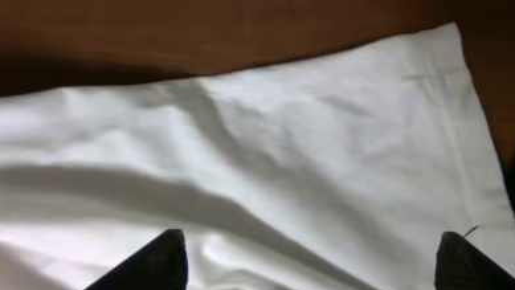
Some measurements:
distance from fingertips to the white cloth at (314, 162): 5.6 in.
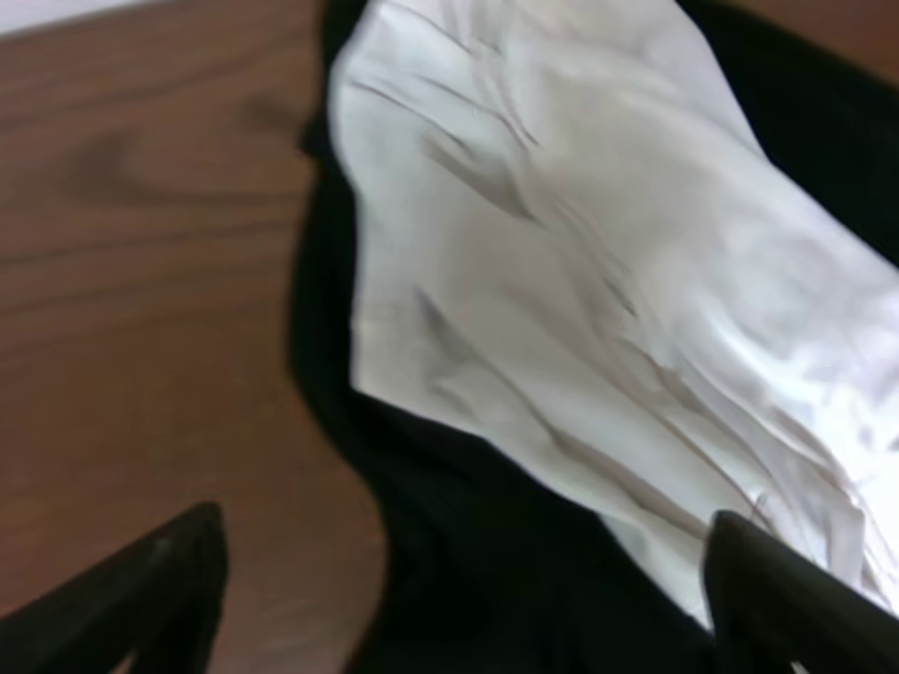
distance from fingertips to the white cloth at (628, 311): 5.2 in.
